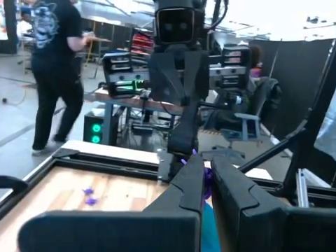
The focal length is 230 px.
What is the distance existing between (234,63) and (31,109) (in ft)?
13.064

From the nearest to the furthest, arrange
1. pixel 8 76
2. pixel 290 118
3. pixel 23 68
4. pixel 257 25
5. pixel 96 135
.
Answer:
pixel 96 135, pixel 290 118, pixel 257 25, pixel 8 76, pixel 23 68

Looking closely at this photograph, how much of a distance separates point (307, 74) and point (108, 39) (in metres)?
4.019

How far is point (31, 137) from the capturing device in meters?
2.799

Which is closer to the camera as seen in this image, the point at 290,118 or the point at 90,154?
the point at 90,154

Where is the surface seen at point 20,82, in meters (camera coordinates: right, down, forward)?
(-3.002, -0.880, 4.865)

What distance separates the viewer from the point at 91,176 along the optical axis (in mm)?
671

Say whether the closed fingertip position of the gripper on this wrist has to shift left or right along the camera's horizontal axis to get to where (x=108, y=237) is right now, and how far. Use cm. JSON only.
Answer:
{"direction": "left", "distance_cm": 2.8}

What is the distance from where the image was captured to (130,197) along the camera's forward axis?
60.9 centimetres

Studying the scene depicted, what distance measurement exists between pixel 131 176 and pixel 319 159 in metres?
2.800

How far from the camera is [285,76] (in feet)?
11.476

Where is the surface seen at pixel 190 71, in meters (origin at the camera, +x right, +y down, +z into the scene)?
(0.026, -0.061, 0.256)

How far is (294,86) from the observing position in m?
3.272

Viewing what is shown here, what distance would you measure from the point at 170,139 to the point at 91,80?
5312mm

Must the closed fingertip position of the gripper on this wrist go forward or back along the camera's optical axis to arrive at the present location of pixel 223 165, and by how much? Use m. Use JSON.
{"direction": "back", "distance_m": 0.018}

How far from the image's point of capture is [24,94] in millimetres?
4225

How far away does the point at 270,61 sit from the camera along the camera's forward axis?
13.085ft

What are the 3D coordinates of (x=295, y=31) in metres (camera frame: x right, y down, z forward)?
(2.452, -1.821, 4.146)

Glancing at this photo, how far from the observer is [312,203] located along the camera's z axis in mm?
693

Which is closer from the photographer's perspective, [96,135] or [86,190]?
[86,190]

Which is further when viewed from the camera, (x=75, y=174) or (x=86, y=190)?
(x=75, y=174)

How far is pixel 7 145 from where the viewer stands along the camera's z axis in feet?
8.385

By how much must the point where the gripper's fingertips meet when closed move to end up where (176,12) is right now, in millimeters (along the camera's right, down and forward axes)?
(-9, -155, 161)

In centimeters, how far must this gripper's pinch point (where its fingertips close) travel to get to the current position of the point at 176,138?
54.3

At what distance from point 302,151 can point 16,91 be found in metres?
4.868

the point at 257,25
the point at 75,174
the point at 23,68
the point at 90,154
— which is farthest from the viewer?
the point at 23,68

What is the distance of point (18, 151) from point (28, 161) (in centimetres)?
24.2
